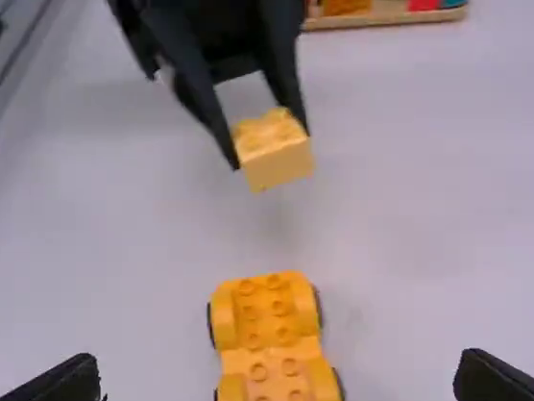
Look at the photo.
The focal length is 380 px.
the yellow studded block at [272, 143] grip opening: 0.03 metres
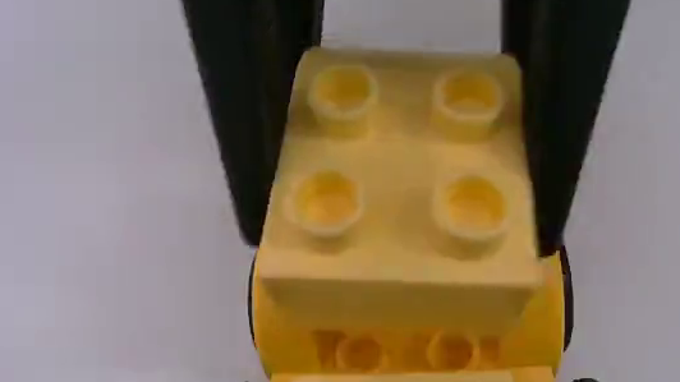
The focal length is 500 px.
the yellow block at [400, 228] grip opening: 0.03 metres
